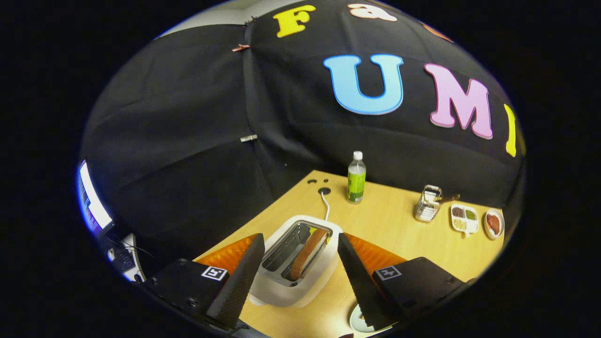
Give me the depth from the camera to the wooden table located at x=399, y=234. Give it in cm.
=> ~37 cm
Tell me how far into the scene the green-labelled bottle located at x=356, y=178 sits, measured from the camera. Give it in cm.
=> ~50 cm
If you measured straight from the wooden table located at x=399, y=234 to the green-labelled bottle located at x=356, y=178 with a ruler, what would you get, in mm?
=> ~259 mm
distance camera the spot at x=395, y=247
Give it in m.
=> ~0.33 m
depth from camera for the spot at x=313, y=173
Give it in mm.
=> ~805 mm
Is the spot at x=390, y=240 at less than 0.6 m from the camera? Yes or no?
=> Yes
